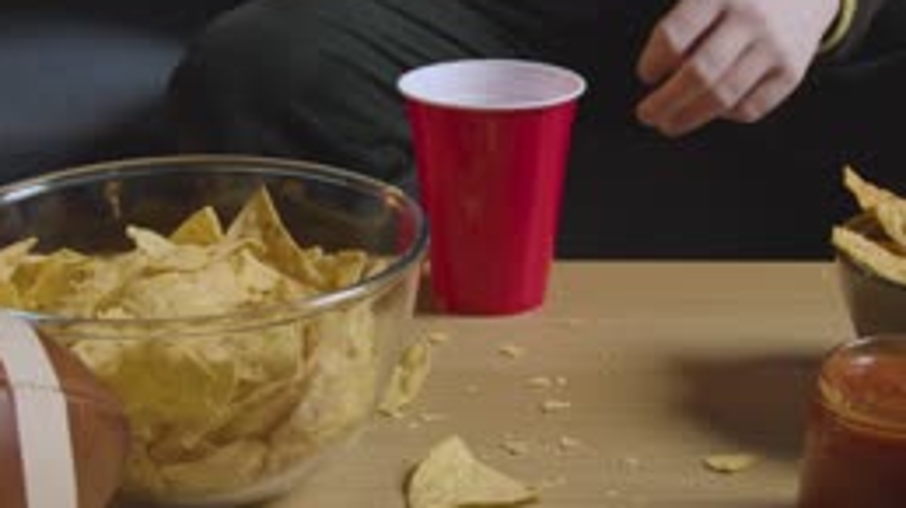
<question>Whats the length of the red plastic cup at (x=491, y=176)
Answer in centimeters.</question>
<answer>12.4 centimeters.</answer>
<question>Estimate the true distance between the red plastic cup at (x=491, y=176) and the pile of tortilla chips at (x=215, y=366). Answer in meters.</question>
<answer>0.290 meters.</answer>
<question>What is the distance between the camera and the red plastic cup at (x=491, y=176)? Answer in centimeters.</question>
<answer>126.0 centimeters.</answer>
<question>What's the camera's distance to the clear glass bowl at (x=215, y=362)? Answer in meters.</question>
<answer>1.008 meters.</answer>
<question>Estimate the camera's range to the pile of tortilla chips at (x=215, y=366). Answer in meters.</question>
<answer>1.008 meters.</answer>
